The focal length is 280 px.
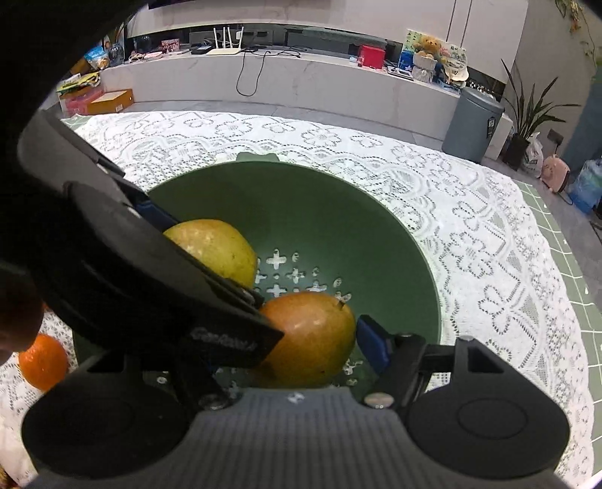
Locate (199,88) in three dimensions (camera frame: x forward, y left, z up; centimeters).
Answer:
(147.4, 60.7, 103.2)

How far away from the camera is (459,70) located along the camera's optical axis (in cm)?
122.3

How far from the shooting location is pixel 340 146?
0.393 meters

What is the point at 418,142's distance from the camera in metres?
1.379

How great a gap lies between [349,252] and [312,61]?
1.494 metres

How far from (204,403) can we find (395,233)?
0.493 ft

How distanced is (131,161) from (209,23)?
1736 mm

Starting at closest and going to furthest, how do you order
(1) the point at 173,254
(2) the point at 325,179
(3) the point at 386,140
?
(1) the point at 173,254 < (2) the point at 325,179 < (3) the point at 386,140

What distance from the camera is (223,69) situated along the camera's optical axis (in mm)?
1368

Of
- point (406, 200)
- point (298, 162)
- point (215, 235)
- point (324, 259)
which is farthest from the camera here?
point (298, 162)

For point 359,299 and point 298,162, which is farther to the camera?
point 298,162

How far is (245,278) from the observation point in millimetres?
159

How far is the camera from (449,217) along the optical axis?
0.311 m

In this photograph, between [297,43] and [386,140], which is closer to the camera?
[386,140]

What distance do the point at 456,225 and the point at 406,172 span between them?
0.356ft

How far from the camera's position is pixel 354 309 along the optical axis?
0.210 metres

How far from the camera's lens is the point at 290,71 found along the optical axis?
134.0 cm

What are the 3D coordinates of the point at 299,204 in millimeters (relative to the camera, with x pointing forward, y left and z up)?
(211, -2, 36)

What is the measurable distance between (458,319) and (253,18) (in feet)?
6.287

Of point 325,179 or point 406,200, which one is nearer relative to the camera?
point 325,179

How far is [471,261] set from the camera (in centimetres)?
26.7

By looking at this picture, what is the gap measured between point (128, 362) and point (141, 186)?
300 millimetres

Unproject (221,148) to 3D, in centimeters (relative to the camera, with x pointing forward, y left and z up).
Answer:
(36.9, 10.6, 14.8)
